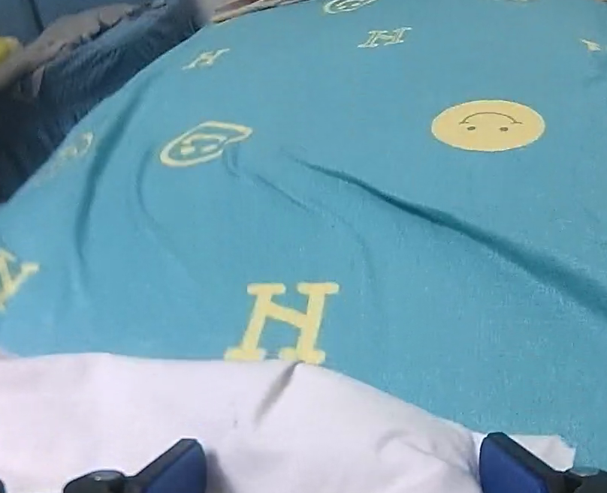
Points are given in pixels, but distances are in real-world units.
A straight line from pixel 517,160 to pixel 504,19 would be 12.5 inches long.
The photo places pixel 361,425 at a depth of 5.9 inches.
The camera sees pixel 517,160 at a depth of 12.0 inches.
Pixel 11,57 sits 40.4 inches from the camera.
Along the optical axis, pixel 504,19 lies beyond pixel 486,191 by 10.1 inches.
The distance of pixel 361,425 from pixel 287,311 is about 4.0 inches.
